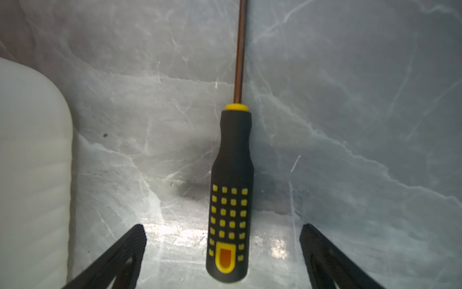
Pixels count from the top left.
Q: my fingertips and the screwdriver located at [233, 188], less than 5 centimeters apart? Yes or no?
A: Yes
